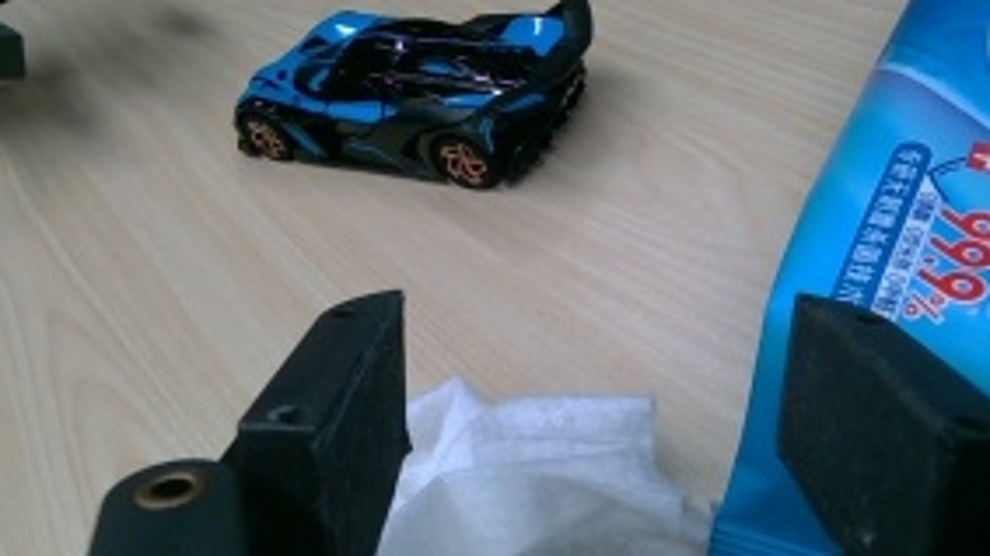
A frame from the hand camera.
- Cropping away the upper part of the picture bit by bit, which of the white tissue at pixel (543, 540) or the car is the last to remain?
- the white tissue
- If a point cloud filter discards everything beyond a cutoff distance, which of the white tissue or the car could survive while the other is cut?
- the white tissue
